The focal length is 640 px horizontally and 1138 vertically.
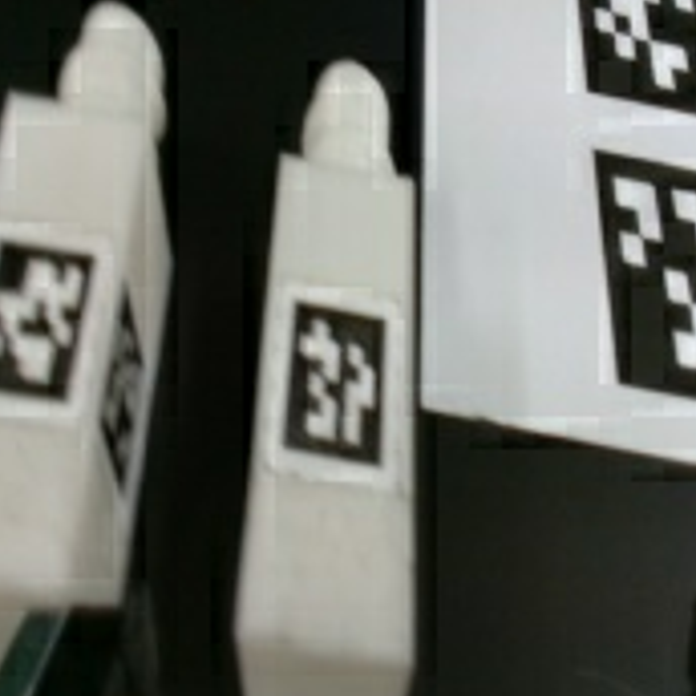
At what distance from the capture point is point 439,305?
17.3 centimetres

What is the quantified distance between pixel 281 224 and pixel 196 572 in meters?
0.048

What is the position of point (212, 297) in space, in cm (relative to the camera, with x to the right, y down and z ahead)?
(-3.5, -0.7, 16.9)

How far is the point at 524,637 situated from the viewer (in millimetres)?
145

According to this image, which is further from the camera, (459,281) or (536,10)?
(536,10)

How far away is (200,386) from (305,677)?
58mm

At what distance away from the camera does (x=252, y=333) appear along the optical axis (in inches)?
6.54

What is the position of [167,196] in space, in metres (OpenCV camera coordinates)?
(-0.050, -0.024, 0.179)

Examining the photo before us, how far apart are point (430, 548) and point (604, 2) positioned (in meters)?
0.136

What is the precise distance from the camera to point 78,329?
128 millimetres

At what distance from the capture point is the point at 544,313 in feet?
0.571

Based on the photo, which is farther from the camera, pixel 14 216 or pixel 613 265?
pixel 613 265

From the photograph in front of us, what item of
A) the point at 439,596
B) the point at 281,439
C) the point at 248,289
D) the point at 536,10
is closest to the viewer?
the point at 281,439

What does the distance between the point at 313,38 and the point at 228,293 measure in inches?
2.40

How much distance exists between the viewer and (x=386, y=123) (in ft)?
0.542

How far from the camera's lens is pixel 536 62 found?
20.6 cm

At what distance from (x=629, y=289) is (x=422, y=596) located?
0.082 m

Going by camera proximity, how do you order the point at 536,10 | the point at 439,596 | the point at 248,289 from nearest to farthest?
the point at 439,596 → the point at 248,289 → the point at 536,10

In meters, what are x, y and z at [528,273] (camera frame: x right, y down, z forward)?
(0.051, -0.012, 0.178)

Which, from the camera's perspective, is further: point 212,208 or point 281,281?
point 212,208

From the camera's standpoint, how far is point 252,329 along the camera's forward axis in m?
0.167

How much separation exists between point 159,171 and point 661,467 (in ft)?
0.464

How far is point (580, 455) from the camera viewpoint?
16.1 cm
